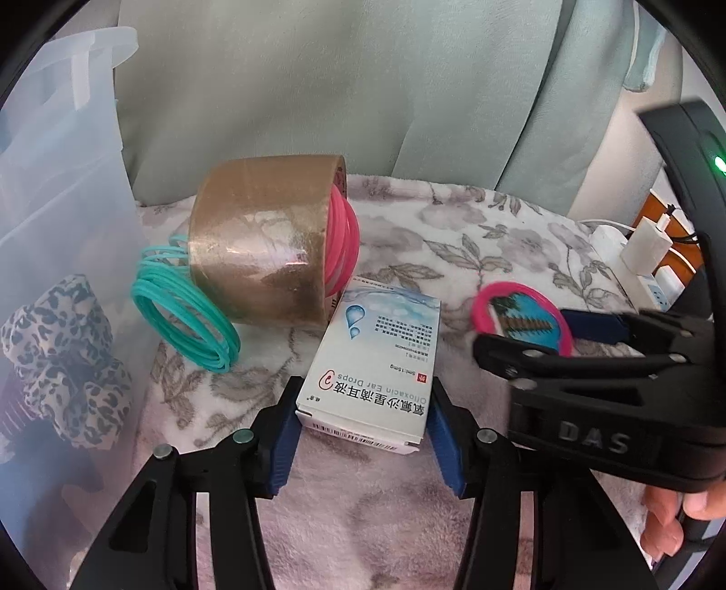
Query: distance camera the surface at <574, 310>
Result: 0.152 meters
Query: Which one is farther, camera-wise: the surface at <172, 117> or the surface at <234, 300>?
Result: The surface at <172, 117>
Query: Do you think the surface at <215, 102> or the surface at <406, 521> is closer to the camera?
Result: The surface at <406, 521>
Query: Which is farther out, the surface at <580, 296> or the surface at <286, 212>?
Result: The surface at <580, 296>
Query: distance the surface at <406, 521> and the surface at <580, 296>
Result: 0.200 meters
